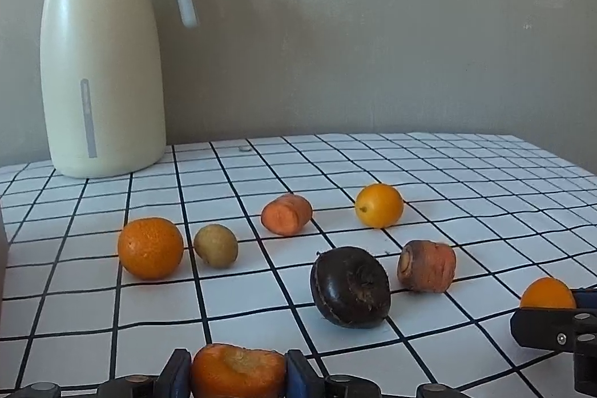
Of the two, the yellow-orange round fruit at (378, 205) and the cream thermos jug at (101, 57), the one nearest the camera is the yellow-orange round fruit.
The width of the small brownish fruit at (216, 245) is 28 mm.
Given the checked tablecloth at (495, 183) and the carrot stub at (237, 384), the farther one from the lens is the checked tablecloth.
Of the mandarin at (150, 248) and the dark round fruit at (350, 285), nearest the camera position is the dark round fruit.
